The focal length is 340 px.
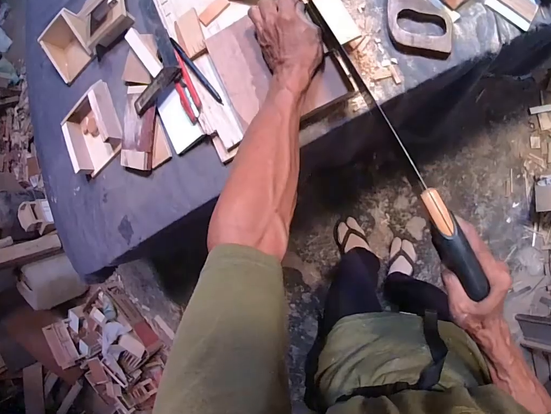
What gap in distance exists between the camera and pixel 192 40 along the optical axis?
483 mm

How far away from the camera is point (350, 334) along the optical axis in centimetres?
57.2

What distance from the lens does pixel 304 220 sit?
4.396ft

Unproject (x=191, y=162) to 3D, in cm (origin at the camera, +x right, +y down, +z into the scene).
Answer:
(-14.0, -6.9, 53.6)

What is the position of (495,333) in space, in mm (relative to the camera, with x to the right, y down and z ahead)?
(240, 155, 303)

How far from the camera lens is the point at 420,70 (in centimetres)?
43.0

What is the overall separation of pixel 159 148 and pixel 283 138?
30.5cm

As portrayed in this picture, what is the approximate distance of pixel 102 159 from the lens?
604 millimetres

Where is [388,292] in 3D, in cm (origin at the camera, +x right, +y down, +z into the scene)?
(41.9, 33.6, 120.6)

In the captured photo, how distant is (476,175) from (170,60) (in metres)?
1.12

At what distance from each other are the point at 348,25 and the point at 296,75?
0.12 meters

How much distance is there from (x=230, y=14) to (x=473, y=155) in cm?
103.4

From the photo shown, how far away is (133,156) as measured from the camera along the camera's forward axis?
546 mm

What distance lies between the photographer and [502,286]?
0.928 ft

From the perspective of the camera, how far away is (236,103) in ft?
1.52

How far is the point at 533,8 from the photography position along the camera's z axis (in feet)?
1.17

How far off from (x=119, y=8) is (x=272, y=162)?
487mm
